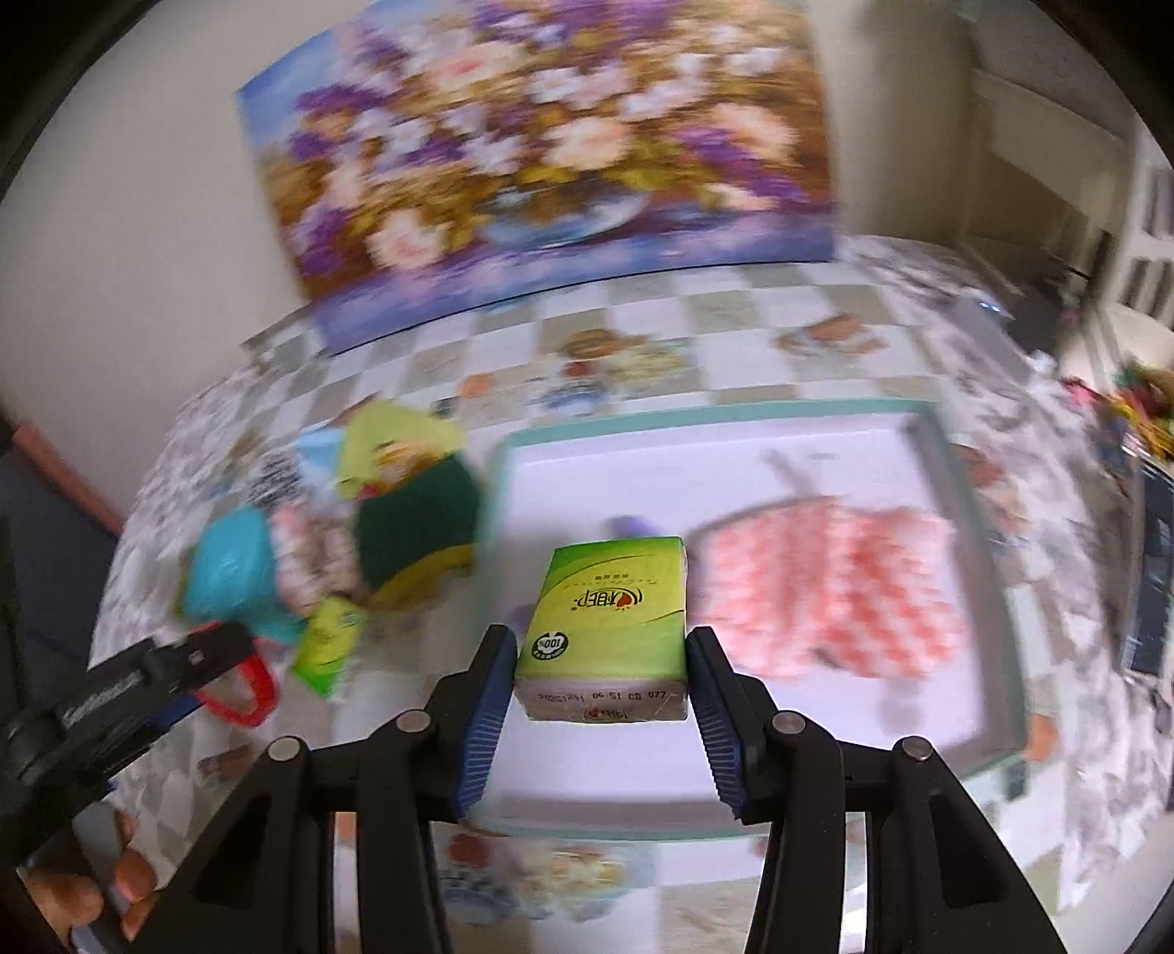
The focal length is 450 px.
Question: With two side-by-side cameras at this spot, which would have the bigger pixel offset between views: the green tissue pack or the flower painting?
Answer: The green tissue pack.

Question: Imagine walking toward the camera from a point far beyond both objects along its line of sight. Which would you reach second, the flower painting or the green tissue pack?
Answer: The green tissue pack.

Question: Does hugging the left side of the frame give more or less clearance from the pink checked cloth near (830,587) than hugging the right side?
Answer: More.

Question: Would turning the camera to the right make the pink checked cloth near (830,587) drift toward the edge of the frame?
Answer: No.

